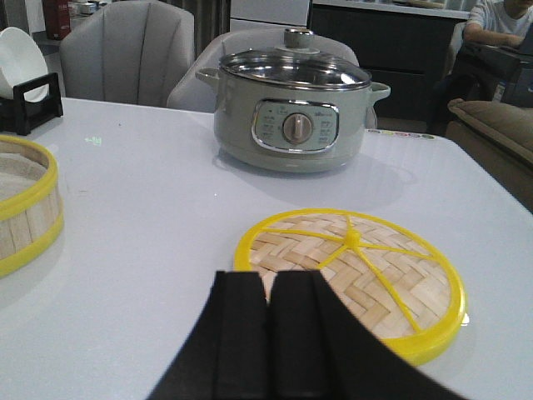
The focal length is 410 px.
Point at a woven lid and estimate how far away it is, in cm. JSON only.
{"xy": [391, 278], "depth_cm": 36.6}
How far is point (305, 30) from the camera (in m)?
0.632
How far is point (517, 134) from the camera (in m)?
1.275
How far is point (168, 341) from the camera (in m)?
0.321
